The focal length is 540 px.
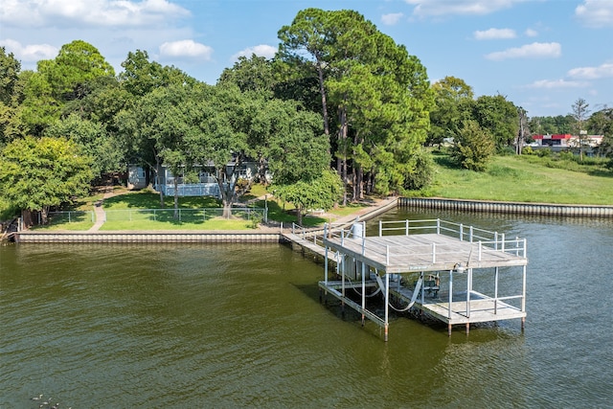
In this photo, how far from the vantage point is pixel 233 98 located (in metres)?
48.0

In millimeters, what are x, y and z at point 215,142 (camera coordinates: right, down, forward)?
(-7437, -5116, 44344)

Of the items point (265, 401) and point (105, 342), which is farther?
point (105, 342)

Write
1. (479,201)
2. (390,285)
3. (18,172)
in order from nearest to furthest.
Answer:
(390,285), (18,172), (479,201)

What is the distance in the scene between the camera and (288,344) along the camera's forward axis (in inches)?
937

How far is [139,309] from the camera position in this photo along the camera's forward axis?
28672 millimetres

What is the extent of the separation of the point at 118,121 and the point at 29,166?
12.9 metres

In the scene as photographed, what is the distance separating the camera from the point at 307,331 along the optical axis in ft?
82.7

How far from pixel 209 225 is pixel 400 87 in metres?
30.4

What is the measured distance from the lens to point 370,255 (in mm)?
25609

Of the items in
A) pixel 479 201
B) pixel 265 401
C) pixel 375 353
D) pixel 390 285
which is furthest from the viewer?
pixel 479 201

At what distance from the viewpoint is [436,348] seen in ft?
76.2

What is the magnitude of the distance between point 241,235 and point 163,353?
22581 mm

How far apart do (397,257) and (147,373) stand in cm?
1193

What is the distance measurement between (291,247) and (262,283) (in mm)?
10207

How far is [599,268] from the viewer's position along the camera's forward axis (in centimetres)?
3662

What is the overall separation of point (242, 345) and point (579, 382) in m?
13.5

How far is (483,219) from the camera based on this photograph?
58.6 m

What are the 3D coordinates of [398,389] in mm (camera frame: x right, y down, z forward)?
(3391, 6781, 19797)

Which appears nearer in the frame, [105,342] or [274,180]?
[105,342]

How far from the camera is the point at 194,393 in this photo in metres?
19.5

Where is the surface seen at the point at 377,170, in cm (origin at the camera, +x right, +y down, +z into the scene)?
(870, -409, 6581)
